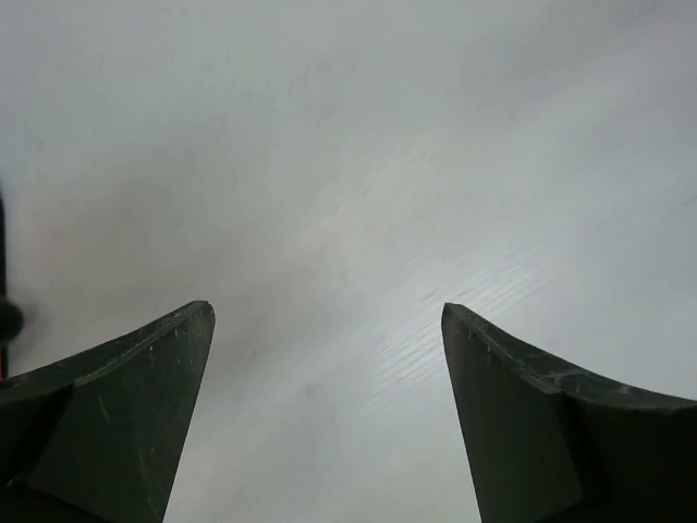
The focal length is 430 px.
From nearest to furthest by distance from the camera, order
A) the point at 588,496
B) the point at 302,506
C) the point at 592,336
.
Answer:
the point at 588,496
the point at 302,506
the point at 592,336

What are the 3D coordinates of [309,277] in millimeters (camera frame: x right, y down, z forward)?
(-21, 8, 303)

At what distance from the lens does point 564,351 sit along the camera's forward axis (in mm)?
313

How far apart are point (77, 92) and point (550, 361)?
1.124 ft

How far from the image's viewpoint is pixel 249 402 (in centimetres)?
29.2

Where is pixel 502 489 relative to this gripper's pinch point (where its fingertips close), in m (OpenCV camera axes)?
(0.042, 0.033, -0.055)

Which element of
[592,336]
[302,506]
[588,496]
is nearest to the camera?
[588,496]

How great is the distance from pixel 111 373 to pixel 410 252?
0.24 metres

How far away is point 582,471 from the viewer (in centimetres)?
6.3

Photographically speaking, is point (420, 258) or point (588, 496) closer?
point (588, 496)

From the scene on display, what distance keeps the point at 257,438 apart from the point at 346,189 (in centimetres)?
18.5

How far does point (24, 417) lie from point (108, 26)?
33.2 centimetres

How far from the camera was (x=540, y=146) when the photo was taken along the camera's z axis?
1.067 feet

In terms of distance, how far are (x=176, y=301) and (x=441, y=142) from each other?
223 millimetres

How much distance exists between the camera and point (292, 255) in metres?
0.30

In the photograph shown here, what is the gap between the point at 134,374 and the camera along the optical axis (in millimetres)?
98

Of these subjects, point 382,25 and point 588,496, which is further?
point 382,25

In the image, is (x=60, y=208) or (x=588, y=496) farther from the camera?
(x=60, y=208)

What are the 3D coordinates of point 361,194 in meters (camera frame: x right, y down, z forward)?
(0.015, -0.052, 0.311)

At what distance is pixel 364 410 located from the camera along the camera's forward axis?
0.978 ft

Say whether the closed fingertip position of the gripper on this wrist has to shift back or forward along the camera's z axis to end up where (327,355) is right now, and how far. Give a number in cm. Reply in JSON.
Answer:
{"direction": "forward", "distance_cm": 15.0}

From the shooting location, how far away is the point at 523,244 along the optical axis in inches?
12.50

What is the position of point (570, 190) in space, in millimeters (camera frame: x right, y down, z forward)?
(176, -58, 324)

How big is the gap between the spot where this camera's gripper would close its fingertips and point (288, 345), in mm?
156

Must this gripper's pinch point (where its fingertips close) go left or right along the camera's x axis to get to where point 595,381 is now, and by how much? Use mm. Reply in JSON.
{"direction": "right", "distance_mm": 53}

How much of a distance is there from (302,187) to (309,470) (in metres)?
0.20

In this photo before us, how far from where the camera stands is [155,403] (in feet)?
0.36
